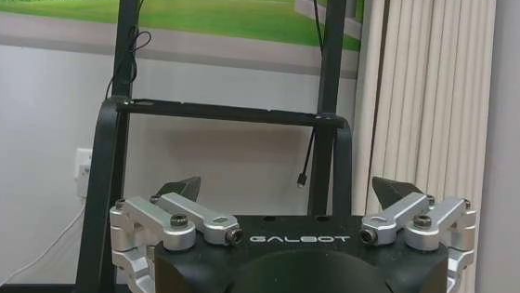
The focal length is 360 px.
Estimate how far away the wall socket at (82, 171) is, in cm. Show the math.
Physical size ~ 12.9 cm
Endpoints: (80, 196), (84, 148)
Size in the image = sqrt((84 - 80)**2 + (196 - 148)**2) = 48 px
Depth = focal length * physical size / size in the image = 360 * 12.9 / 48 = 96.8 cm
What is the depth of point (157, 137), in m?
1.011
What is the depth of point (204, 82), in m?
1.028
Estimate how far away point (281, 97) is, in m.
1.067
